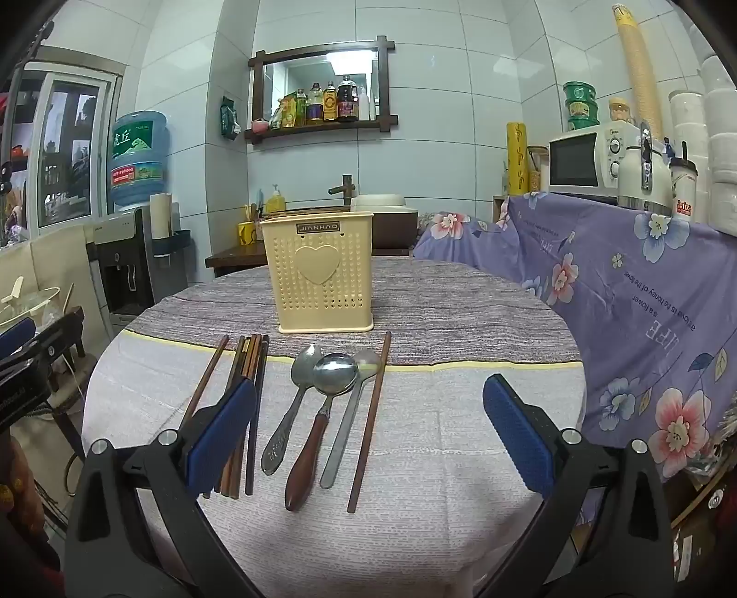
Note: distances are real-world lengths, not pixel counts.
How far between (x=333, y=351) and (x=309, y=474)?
0.183 m

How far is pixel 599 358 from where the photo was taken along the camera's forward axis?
19.50 inches

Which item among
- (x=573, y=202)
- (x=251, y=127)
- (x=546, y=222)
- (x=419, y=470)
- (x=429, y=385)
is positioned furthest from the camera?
(x=251, y=127)

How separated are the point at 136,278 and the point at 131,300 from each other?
12.0 cm

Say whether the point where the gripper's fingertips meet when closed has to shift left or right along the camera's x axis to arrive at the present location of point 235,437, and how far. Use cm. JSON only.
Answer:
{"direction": "left", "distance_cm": 4.6}

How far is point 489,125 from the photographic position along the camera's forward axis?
118.2 cm

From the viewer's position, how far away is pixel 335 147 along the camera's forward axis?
1263 millimetres

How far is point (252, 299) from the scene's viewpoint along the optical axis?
0.512 metres

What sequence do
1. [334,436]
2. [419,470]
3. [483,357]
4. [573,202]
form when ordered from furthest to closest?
1. [573,202]
2. [483,357]
3. [334,436]
4. [419,470]

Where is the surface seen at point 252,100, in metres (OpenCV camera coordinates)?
(-0.628, -1.055, 1.154)

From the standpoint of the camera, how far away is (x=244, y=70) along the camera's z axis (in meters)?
1.038

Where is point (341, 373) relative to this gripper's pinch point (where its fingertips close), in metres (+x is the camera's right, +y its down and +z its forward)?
(-0.028, 0.037, 0.136)

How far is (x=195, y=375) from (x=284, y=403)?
13.0cm

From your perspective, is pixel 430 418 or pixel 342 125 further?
pixel 342 125

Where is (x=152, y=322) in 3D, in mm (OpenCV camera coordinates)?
(-403, 48, 411)

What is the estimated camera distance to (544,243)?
845 millimetres

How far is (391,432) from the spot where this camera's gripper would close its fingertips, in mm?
108

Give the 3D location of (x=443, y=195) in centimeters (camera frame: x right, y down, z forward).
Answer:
(37.5, -51.2, 132.8)

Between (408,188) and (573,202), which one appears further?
(408,188)

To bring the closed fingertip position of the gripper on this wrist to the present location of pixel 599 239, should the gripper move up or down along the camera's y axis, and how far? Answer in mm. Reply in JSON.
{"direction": "up", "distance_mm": 187}

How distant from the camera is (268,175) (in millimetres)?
1313

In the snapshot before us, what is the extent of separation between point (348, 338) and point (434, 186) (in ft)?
3.870

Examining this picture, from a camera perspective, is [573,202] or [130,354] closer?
[130,354]

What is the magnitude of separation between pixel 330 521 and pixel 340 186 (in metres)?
1.386

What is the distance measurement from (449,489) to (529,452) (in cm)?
11.8

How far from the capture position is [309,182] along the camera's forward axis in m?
1.325

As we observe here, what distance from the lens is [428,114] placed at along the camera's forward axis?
3.888 ft
